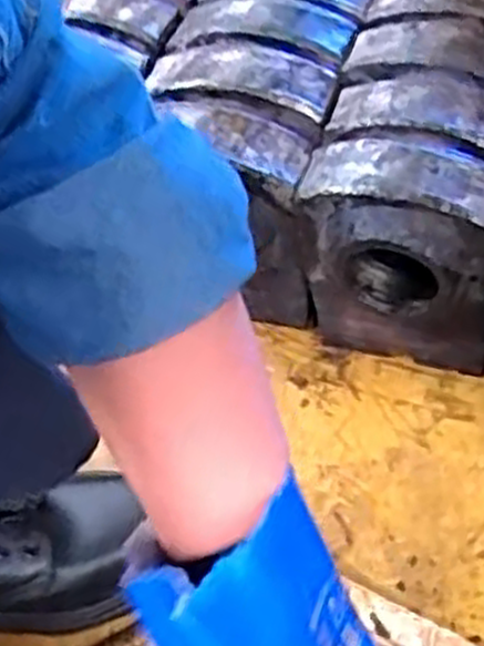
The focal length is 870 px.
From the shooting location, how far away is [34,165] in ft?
0.912

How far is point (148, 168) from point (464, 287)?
35.2 centimetres

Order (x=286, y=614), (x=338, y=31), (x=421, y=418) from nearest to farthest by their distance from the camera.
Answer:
(x=286, y=614)
(x=421, y=418)
(x=338, y=31)

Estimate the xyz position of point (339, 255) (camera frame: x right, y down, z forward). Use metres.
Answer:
(0.071, -0.049, 0.622)

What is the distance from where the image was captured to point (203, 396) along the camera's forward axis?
0.313 meters

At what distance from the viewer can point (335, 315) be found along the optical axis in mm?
698

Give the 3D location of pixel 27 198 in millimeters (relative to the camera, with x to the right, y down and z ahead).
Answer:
(-65, -39, 277)

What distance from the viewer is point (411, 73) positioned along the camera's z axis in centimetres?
65.8

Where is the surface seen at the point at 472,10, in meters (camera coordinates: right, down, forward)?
(0.189, -0.257, 0.689)

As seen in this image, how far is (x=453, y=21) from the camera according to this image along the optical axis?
68.5cm

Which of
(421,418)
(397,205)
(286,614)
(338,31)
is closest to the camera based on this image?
(286,614)

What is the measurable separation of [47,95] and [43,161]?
0.066ft

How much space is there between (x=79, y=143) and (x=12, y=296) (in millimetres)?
58

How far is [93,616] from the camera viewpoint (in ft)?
1.974

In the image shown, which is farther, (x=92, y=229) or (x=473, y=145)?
(x=473, y=145)

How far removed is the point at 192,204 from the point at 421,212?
0.969 ft

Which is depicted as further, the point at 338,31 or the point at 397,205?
the point at 338,31

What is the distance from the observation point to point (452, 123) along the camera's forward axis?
612 millimetres

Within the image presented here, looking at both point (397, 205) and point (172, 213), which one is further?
point (397, 205)

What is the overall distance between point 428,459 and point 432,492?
25 millimetres

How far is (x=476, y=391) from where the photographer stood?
666mm

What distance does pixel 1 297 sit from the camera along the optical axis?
0.311m

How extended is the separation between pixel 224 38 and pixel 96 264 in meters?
0.490
